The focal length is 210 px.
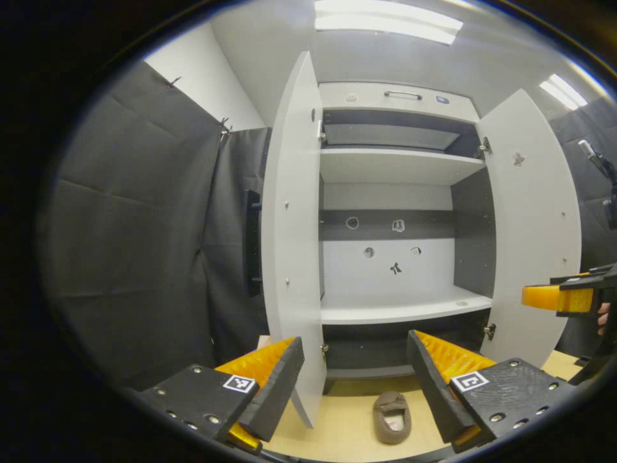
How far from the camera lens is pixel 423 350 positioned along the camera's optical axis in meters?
0.09

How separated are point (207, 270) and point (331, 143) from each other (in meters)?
0.88

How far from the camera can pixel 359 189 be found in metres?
0.70

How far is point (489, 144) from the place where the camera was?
373 mm

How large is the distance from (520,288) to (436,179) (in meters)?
0.51

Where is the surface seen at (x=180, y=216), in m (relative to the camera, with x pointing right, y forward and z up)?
(-0.658, 0.897, 0.087)

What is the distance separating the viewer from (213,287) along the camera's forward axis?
0.93 meters

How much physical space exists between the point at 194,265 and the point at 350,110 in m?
1.02

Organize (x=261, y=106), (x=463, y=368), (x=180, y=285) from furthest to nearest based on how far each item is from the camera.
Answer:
(x=261, y=106) → (x=180, y=285) → (x=463, y=368)

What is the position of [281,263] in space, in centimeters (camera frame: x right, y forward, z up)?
(-2.9, 21.2, -3.7)

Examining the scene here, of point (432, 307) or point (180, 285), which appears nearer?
point (432, 307)

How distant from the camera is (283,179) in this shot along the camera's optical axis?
0.23m

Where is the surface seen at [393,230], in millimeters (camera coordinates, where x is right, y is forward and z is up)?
(289, 663, 4)

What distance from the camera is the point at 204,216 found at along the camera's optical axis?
100.4 centimetres

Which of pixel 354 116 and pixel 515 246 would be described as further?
pixel 354 116

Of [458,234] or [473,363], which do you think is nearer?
[473,363]

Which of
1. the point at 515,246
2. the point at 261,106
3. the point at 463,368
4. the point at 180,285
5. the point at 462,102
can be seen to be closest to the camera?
the point at 463,368

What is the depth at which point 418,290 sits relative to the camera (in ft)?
2.02

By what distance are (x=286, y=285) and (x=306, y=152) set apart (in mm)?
250

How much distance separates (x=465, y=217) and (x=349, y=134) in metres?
0.54

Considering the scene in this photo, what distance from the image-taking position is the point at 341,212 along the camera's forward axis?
0.70 metres

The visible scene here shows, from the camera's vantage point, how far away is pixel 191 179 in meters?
0.97

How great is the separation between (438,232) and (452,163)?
11.73 inches
